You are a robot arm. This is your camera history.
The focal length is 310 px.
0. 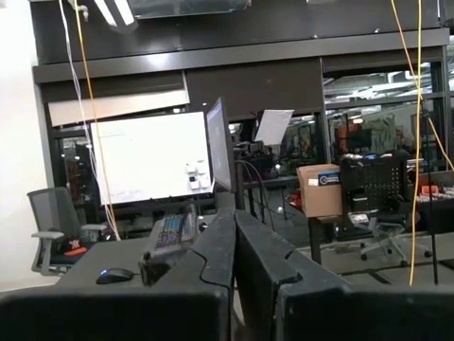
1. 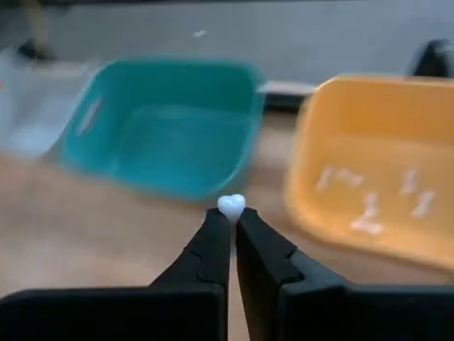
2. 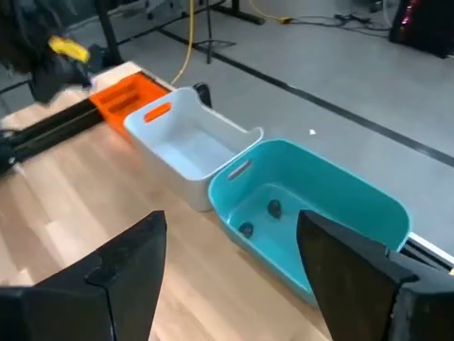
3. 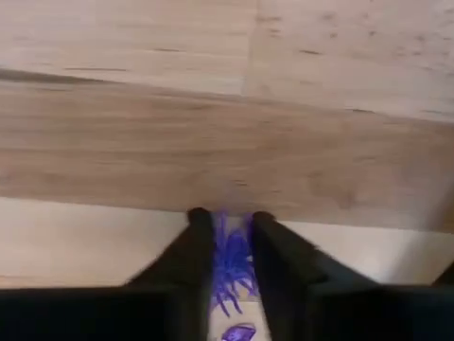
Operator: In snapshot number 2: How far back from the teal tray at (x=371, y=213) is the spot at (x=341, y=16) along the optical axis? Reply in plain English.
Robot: It's 262cm deeper.
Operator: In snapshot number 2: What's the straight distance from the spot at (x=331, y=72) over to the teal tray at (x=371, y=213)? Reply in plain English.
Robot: Around 218cm.
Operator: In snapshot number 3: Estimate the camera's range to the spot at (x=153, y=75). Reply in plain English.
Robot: Depth: 7cm.
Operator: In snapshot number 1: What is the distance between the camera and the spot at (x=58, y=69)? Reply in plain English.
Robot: That's 42cm.
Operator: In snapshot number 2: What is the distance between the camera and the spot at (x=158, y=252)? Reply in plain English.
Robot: I'd say 9cm.
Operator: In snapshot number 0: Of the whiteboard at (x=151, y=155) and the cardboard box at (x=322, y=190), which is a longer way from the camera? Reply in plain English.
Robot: The whiteboard lies farther out.
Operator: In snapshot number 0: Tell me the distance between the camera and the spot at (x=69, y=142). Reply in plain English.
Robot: 339cm.
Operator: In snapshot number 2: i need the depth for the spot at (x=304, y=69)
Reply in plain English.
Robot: It's 238cm away.
